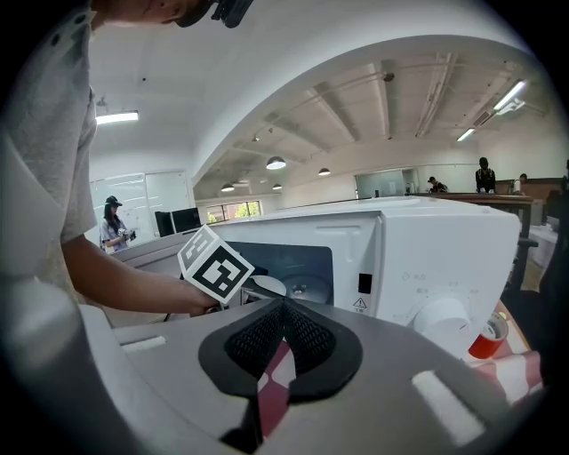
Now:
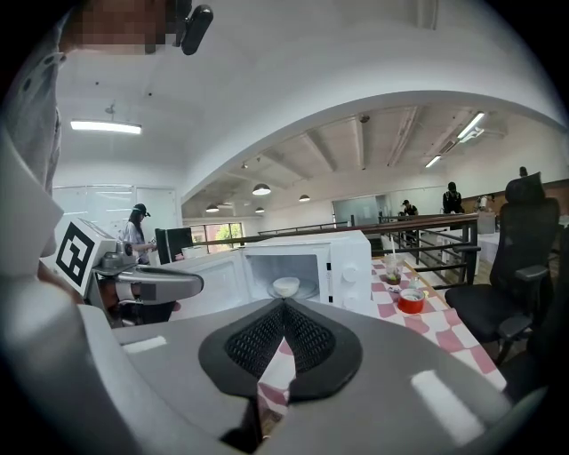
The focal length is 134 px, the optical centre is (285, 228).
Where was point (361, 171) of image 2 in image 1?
[386, 141]
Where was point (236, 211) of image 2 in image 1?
[252, 189]
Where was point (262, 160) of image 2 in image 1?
[275, 131]
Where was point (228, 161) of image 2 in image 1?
[231, 132]
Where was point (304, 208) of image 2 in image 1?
[324, 183]
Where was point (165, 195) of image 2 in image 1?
[175, 177]
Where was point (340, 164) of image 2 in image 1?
[363, 134]
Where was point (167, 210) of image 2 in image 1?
[178, 192]
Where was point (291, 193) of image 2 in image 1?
[309, 167]
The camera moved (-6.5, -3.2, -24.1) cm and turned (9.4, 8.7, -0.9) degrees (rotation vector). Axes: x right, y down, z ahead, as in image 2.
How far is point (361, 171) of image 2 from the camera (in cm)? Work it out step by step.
Match in image 1: (386, 141)
Lens distortion: too large to triangulate
Depth ≈ 471.3 cm
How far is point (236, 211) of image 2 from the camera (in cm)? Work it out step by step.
Match in image 1: (252, 189)
Lens distortion: small
Without the rotation = (252, 189) rotated by (-9.4, -8.7, 0.9) degrees = (231, 210)
Shift in x = 231 − 236 = -5 px, too small to triangulate
Depth ≈ 521.3 cm
